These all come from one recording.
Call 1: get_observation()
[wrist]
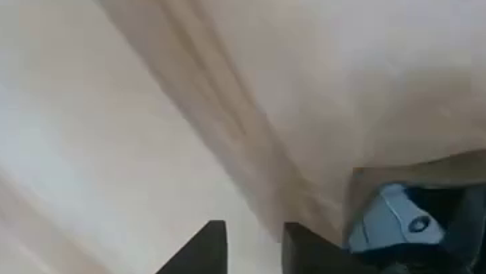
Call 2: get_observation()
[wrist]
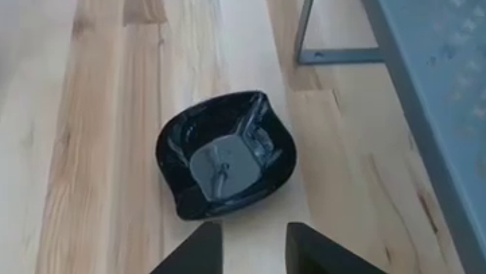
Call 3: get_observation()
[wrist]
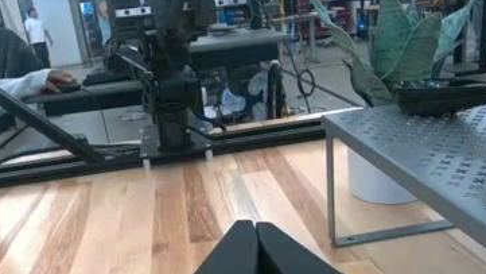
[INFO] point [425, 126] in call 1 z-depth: 12.8 centimeters
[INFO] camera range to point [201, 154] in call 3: 75.7 centimeters
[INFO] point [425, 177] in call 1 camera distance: 12.8 centimeters
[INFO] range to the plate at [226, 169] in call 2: 29.6 centimeters
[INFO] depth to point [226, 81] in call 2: 35.4 centimeters
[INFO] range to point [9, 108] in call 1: 10.9 centimeters
